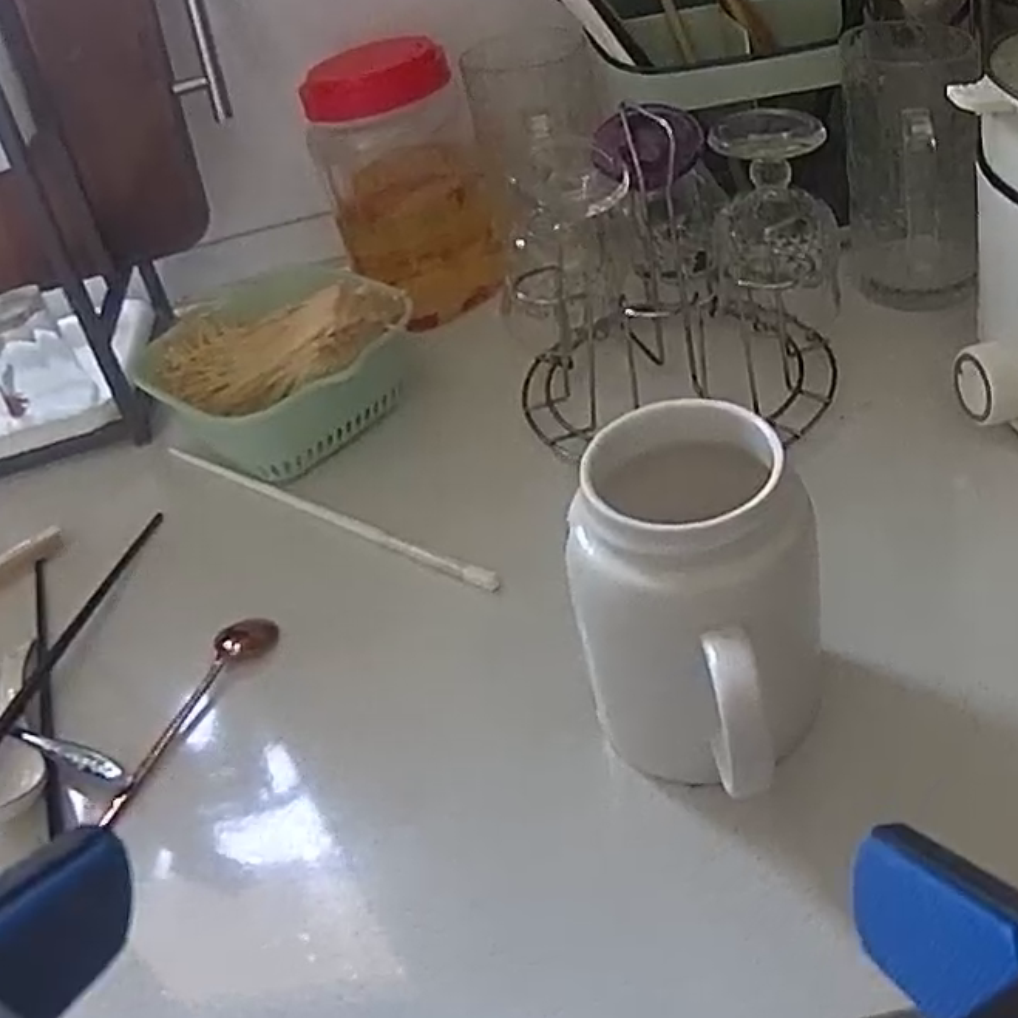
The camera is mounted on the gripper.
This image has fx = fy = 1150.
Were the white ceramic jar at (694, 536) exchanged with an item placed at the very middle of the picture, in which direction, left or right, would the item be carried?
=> right
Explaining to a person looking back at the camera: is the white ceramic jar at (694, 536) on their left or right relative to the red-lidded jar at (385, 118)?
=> left
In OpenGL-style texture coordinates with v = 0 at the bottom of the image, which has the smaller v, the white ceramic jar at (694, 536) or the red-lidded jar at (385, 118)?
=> the white ceramic jar
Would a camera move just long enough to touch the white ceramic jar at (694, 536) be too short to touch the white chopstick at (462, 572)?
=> yes
